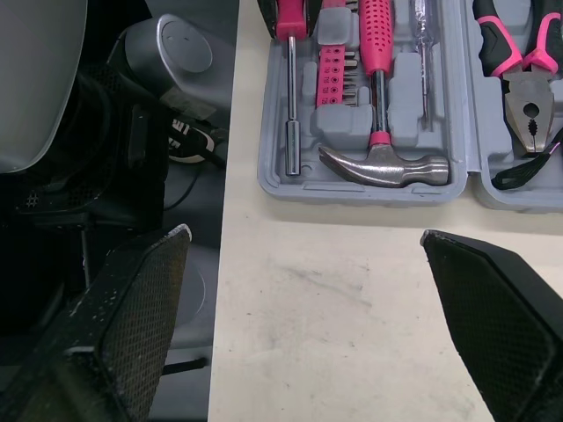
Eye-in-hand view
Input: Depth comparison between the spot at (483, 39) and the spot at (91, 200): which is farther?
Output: the spot at (91, 200)
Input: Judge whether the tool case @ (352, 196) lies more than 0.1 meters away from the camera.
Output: yep
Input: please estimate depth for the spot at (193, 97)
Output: around 0.357 meters
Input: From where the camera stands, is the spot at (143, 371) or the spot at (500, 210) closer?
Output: the spot at (143, 371)
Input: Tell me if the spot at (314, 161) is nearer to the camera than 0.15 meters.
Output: nope
